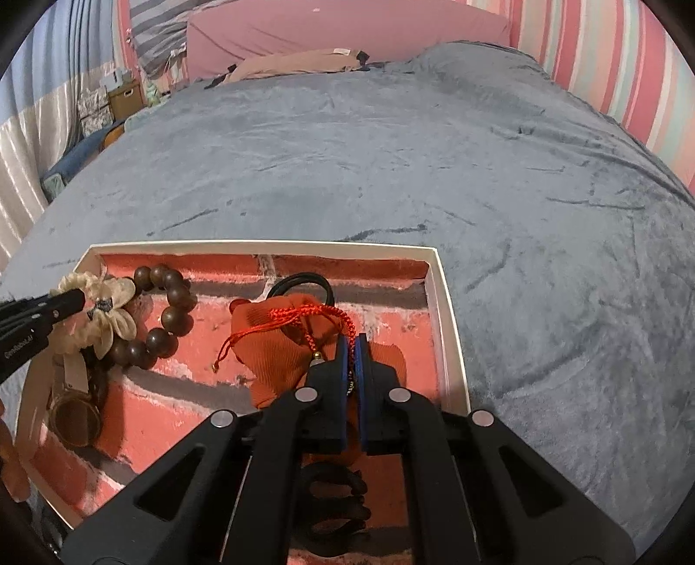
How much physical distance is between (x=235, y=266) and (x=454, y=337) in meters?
0.16

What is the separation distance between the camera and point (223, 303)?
0.18 m

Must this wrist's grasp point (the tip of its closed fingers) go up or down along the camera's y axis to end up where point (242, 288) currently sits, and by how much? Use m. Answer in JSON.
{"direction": "up", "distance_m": 0.028}

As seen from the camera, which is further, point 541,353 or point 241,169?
point 241,169

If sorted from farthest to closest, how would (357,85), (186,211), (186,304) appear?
1. (357,85)
2. (186,211)
3. (186,304)

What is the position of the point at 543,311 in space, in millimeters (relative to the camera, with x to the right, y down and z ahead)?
(160, 29, 176)

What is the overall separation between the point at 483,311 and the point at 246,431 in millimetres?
177

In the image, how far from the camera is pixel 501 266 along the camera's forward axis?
0.21 meters

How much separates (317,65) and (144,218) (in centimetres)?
121.7

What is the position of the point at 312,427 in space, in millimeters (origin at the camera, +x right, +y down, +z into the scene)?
(-10, 43, 68)

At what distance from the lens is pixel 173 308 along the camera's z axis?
0.16m

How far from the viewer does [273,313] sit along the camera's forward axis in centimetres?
13.1

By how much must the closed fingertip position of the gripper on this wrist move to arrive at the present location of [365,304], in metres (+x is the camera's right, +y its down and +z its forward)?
(0.012, -0.017, 0.055)

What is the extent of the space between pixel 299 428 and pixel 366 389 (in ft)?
0.09

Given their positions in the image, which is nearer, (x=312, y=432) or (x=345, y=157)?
(x=312, y=432)

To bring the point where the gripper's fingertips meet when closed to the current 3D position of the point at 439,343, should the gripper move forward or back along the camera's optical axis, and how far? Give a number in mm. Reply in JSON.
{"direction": "forward", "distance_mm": 26}

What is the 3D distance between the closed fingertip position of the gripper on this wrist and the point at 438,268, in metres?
0.08

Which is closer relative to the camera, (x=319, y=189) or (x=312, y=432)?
(x=312, y=432)

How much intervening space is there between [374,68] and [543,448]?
1.44 meters

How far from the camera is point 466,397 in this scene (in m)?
0.11

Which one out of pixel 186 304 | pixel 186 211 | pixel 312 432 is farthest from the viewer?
pixel 186 211

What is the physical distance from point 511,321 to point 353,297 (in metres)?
0.12

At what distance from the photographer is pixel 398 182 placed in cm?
29.2

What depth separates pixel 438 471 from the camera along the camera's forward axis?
0.155 feet

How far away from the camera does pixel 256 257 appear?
18.9cm

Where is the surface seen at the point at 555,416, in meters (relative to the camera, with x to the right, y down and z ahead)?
(0.139, 0.094, 0.120)

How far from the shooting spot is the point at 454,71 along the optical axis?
75.5 centimetres
